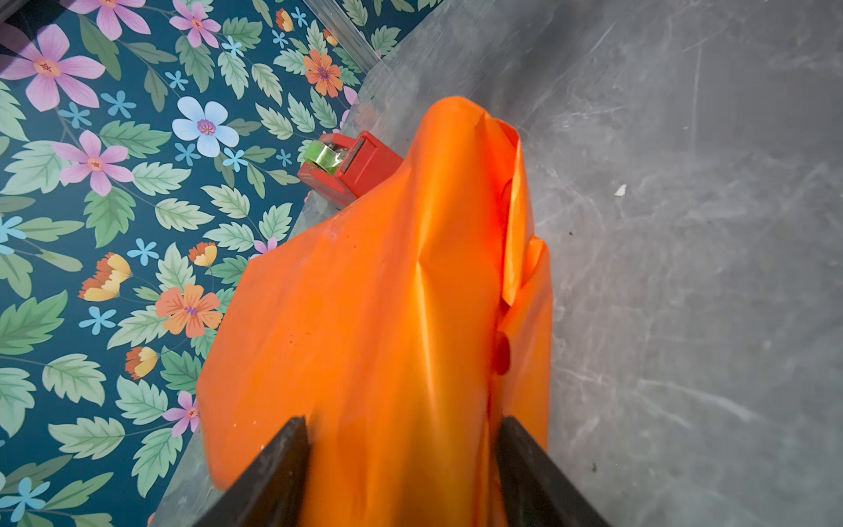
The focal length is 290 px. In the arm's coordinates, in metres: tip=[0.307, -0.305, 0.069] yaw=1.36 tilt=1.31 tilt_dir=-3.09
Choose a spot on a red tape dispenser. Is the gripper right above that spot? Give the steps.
Red tape dispenser: pixel (347, 168)
Spot straight below the gripper: (402, 438)
Offset right in the picture ≈ -0.048 m
Offset up in the picture ≈ 0.194 m
Picture right, in the arm's axes = (cos(yaw), sin(yaw)) = (cos(1.36), sin(1.36)) = (0.209, 0.978)
Picture up, in the arm's axes = (-sin(yaw), cos(yaw)) = (-0.978, 0.209)
Move = offset right × picture right + offset up × picture up = -0.048 × (0.209, 0.978) + 0.194 × (-0.978, 0.209) = (-0.200, -0.006) m
New position = tip + move = (0.307, -0.305) + (-0.200, -0.006) = (0.107, -0.311) m
Distance to move = √((-0.200)² + (-0.006)²) = 0.200 m
Lined up (within 0.02 m)? 0.200 ≥ 0.02, so no
